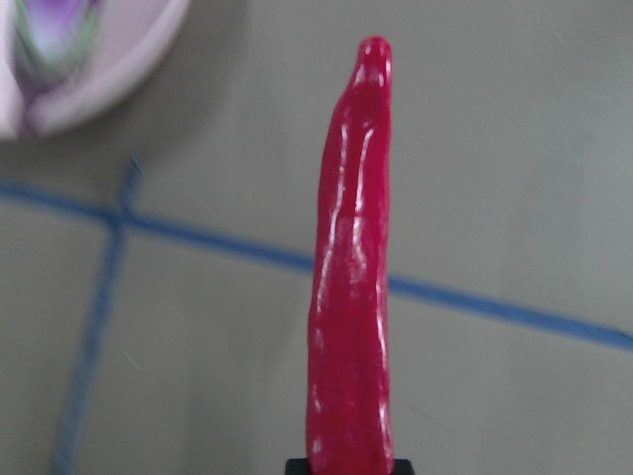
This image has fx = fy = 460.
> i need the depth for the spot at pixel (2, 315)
Estimated at 26.7 cm.
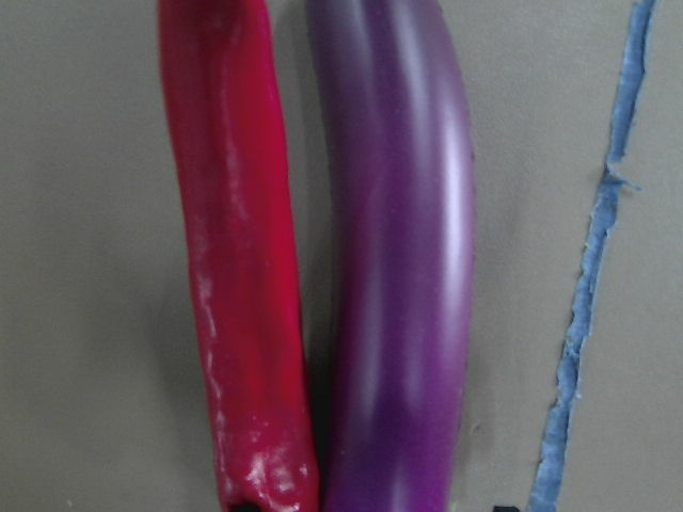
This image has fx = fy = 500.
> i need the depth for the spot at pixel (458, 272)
Estimated at 13.7 cm.
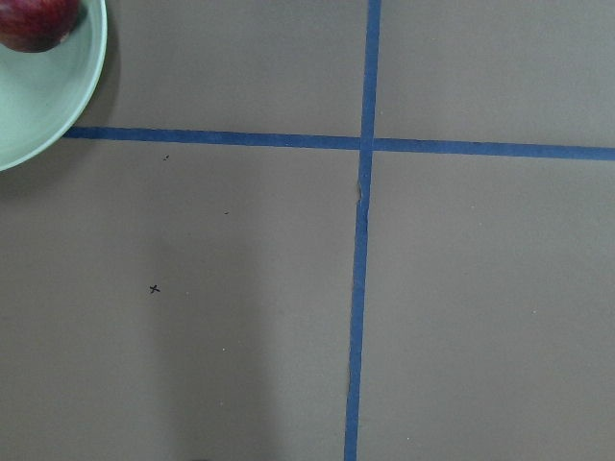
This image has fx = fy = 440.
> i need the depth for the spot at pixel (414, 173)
Estimated at 35.8 cm.
